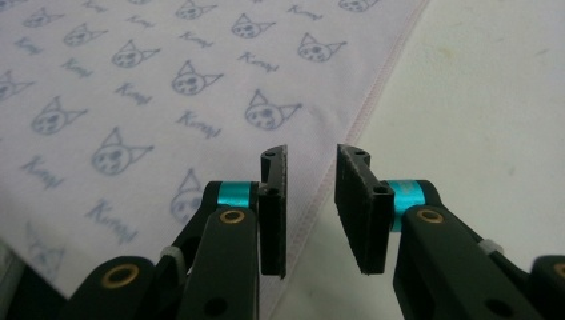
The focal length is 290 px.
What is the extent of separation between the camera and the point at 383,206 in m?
0.07

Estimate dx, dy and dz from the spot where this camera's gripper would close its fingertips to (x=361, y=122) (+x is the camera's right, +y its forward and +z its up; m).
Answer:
(0.032, 0.037, 0.026)

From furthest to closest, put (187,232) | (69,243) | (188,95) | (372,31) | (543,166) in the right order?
(372,31) > (188,95) > (543,166) > (69,243) > (187,232)

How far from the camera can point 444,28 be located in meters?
0.19

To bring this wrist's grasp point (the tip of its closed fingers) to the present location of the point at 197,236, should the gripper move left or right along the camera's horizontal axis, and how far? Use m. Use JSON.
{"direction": "left", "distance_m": 0.029}

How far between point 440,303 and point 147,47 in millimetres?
215

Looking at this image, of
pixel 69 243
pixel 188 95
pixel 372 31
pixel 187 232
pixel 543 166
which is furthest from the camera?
pixel 372 31

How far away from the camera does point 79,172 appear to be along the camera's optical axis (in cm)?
13.4

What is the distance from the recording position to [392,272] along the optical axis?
100 mm

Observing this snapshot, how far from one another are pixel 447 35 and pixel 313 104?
0.342 feet

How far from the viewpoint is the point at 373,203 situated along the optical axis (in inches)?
2.82

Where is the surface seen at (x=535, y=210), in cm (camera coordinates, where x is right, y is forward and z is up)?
(10.4, 11.8, -2.1)

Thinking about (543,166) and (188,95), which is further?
(188,95)

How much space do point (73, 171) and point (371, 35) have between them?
0.19 m

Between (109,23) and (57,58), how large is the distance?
45 millimetres

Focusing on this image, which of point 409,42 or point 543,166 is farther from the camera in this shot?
point 409,42

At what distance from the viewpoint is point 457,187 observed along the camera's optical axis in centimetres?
12.6

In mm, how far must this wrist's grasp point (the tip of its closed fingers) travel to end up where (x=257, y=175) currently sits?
23

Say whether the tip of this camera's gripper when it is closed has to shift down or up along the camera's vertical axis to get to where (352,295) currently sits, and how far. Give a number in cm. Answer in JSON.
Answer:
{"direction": "down", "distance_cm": 4.3}

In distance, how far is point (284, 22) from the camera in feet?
0.67

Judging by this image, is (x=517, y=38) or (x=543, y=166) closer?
(x=543, y=166)

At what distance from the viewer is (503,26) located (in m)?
0.18

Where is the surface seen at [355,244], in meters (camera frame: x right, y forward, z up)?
(0.021, 0.082, -0.024)

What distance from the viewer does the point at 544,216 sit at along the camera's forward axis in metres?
0.12

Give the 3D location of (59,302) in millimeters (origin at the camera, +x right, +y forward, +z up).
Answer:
(-76, 98, -48)

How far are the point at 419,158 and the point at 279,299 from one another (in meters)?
0.09

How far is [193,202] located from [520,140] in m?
0.15
